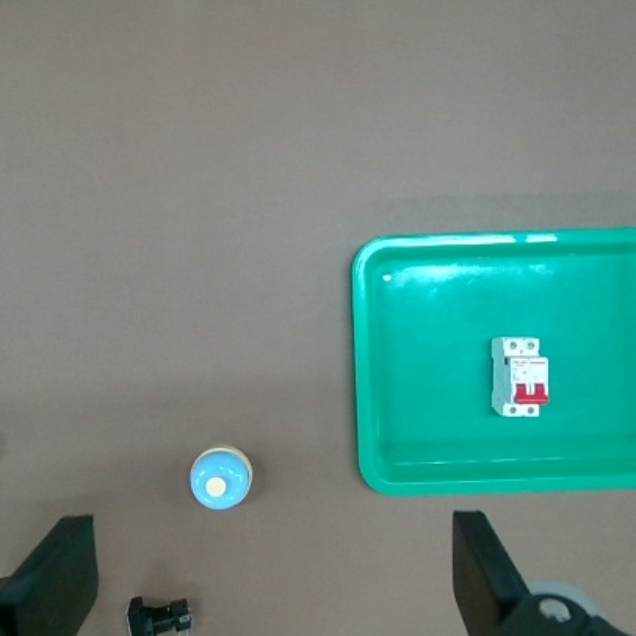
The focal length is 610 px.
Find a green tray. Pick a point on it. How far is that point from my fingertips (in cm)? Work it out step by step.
Where the fingertips would meet: at (273, 524), depth ≈ 16.4 cm
Green tray: at (597, 293), depth ≈ 63.9 cm
Forward = object depth - fingertip depth = 63.9 - 16.4 = 47.5 cm
Right of the fingertips ≈ 31.1 cm
Down from the fingertips ≈ -7.0 cm
Total distance = sqrt(forward^2 + right^2 + down^2) = sqrt(47.5^2 + 31.1^2 + (-7.0)^2) = 57.2 cm
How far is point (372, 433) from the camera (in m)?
0.62
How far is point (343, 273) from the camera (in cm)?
64.4
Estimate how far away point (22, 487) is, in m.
0.65
